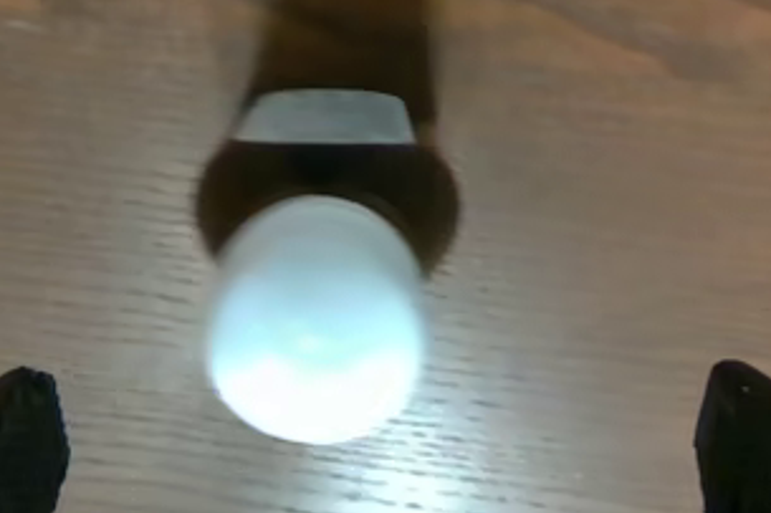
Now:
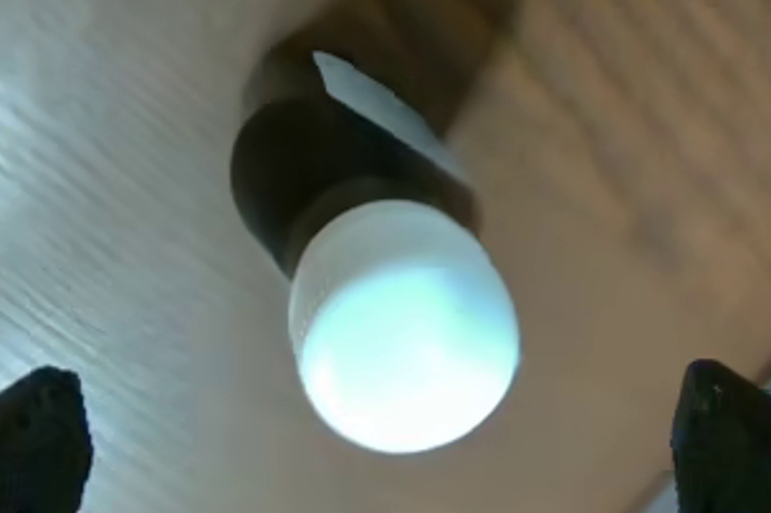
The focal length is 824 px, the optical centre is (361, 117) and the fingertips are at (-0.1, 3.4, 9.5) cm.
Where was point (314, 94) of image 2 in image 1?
[231, 145]
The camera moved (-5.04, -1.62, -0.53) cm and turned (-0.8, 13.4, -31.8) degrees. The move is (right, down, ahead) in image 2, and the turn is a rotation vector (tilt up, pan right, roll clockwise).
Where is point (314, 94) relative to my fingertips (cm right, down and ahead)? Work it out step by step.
Same point in image 1: (231, 145)
Lens distortion: small
With the camera's turn undone = (231, 145) rotated by (0.8, -13.4, 31.8) degrees = (41, 3)
Shift in x = 41 - 314 = -273 px
Pixels from centre = 41 - 361 = -320 px
Depth = (focal length * move right - pixels from centre * move ahead) / shift = (824 * (-5.04) - (-320) * (-0.53)) / (-273) = (-4152.96 - 169.6) / (-273) = -4322.56 / (-273) = 15.8 cm
Right of the camera = (x - centre x) * depth / focal length = (314 - 361) * 15.8 / 824 = -0.9 cm
Down from the camera = (y - centre y) * depth / focal length = (94 - 117) * 15.8 / 824 = -0.4 cm
From the fingertips = (right, down, depth) - fingertips = (-0.9, -0.4, 15.8) - (-0.1, 3.4, 9.5) = (-0.8, -3.8, 6.3) cm
Would the fingertips close on that exact spot? no
